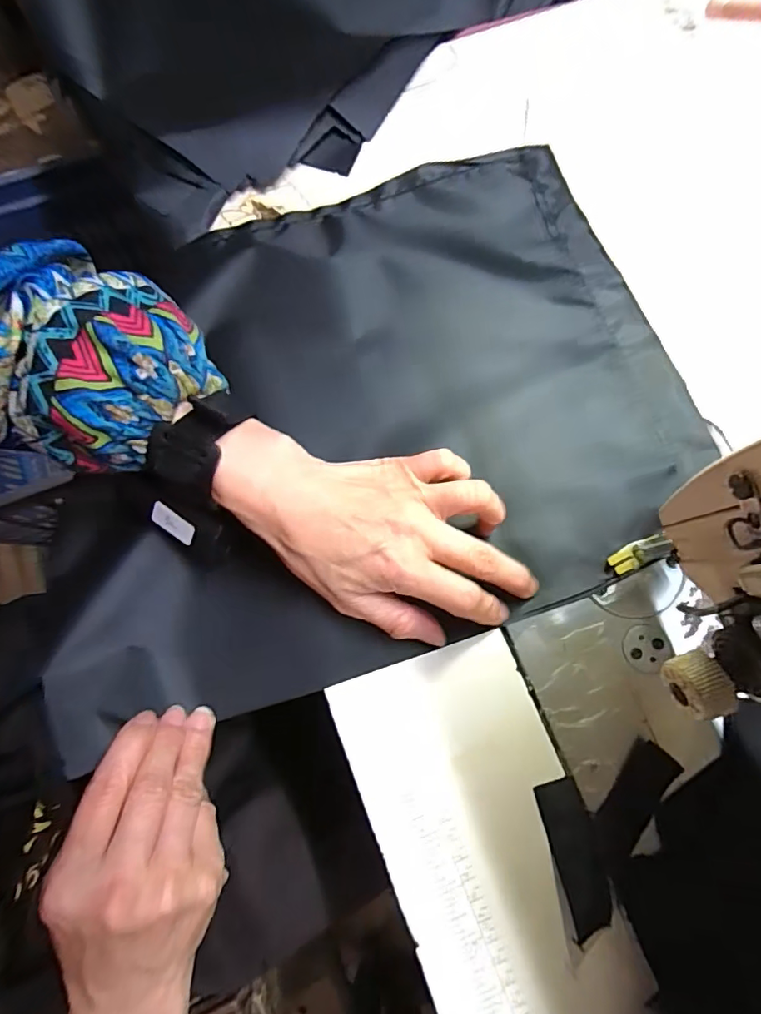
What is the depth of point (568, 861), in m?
0.26
